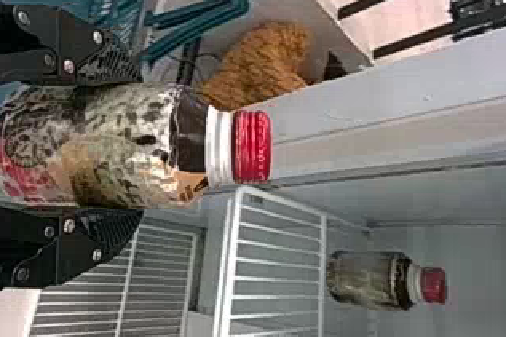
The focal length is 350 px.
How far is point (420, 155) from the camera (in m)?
0.252
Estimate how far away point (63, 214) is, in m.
0.121
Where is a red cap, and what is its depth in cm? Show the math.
Pixel: (251, 123)
Endpoints: (252, 112), (252, 182)
Size in pixels = 182 - 112 = 70 px
True size: about 3.2 cm
Depth = focal length * true size / size in pixels = 350 * 3.2 / 70 = 16.0 cm
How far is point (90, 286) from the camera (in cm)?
65.7
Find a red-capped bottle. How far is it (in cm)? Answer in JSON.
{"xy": [128, 146], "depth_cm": 13.6}
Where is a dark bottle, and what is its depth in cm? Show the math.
Pixel: (377, 281)
Endpoints: (327, 279), (445, 283)
Size in pixels = sqrt((445 - 327)^2 + (283 - 279)^2) = 118 px
True size: about 12.9 cm
Depth = focal length * true size / size in pixels = 350 * 12.9 / 118 = 38.3 cm
